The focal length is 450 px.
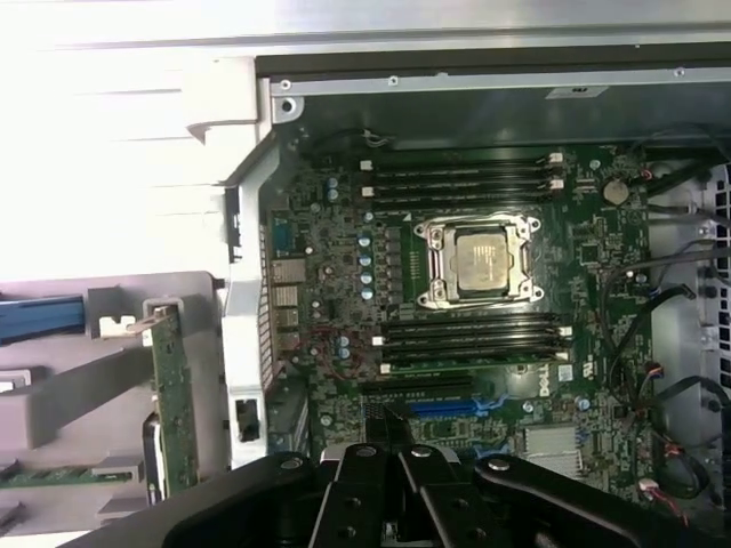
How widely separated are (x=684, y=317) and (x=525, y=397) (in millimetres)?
158

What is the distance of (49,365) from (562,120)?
43.4cm

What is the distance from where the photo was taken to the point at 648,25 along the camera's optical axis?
37.3cm

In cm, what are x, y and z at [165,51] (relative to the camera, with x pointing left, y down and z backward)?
(16.5, -18.8, -36.8)

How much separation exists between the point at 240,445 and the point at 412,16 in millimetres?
348

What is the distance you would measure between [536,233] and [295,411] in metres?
0.231

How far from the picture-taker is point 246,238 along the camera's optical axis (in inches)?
8.72

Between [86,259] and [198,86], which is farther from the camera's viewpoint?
[86,259]

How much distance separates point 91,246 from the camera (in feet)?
1.219

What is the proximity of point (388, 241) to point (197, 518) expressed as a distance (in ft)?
0.944

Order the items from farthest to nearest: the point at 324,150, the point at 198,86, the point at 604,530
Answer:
the point at 324,150 → the point at 198,86 → the point at 604,530

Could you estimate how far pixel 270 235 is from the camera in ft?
1.096

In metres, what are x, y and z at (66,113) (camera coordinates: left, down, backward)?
(0.247, -0.138, -0.369)

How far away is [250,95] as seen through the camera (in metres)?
0.203

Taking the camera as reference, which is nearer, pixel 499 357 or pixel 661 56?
pixel 661 56

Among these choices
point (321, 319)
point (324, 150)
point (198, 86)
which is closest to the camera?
point (198, 86)

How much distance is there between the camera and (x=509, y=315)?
1.181 ft

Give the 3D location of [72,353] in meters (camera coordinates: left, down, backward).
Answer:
(0.240, 0.061, -0.365)

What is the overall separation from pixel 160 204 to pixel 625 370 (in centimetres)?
40.3

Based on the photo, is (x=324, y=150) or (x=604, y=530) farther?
(x=324, y=150)

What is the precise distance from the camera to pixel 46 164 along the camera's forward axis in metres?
0.370

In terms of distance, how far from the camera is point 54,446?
36.6cm

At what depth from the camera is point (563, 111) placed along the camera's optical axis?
0.278 m
